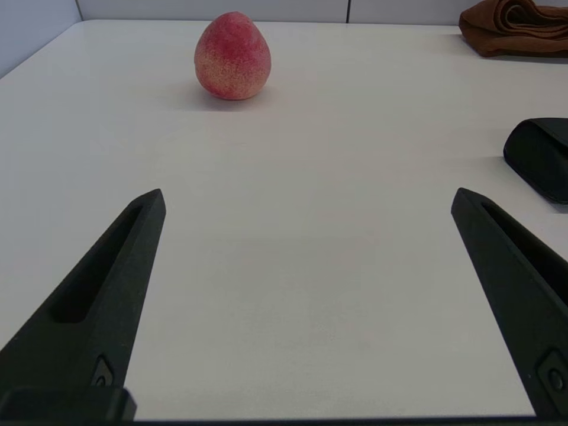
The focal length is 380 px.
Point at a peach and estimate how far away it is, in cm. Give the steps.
Pixel: (233, 55)
Edge pixels: (199, 81), (264, 38)
Size in the image = √((264 - 199)² + (81 - 38)²) = 78 px
Physical size ≈ 7.4 cm
Distance from the camera = focal length × physical size / size in the image = 380 × 7.4 / 78 = 36.1 cm
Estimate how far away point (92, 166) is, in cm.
30.4
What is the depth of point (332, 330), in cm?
19.7
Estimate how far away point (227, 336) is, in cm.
19.4
